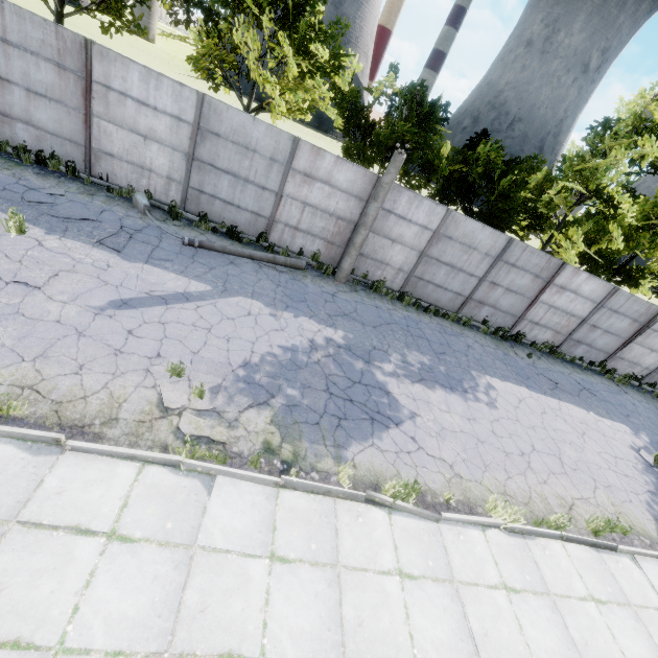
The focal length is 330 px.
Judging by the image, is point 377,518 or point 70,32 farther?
point 70,32

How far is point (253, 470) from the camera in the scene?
535cm

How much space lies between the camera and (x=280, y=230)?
40.8ft

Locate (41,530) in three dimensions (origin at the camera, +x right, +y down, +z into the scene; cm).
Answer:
(-327, 229, 379)

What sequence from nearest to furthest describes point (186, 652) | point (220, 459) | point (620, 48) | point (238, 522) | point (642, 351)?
1. point (186, 652)
2. point (238, 522)
3. point (220, 459)
4. point (642, 351)
5. point (620, 48)

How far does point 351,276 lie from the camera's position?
13193 millimetres

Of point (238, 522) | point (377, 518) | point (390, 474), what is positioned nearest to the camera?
point (238, 522)

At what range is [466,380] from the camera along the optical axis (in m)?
10.5

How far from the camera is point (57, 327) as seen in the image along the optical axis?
6013 mm

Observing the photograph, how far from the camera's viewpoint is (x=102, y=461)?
15.0 feet

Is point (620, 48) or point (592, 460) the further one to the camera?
point (620, 48)

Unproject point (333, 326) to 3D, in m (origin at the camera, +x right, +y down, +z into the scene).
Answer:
(0.14, -0.08, 9.86)

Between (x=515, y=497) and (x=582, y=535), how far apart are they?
159 centimetres

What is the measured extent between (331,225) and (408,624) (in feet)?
36.7

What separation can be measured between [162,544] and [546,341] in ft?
56.6

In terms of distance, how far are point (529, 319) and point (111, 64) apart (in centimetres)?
1774

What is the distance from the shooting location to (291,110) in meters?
15.0

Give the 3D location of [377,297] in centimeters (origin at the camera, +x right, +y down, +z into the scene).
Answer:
(187, -123, 1287)

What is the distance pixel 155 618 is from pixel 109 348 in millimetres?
4311

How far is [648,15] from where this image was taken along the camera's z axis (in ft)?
205

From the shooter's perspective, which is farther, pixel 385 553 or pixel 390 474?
pixel 390 474

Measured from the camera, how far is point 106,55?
9.42 metres

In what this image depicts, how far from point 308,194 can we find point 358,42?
6929 centimetres
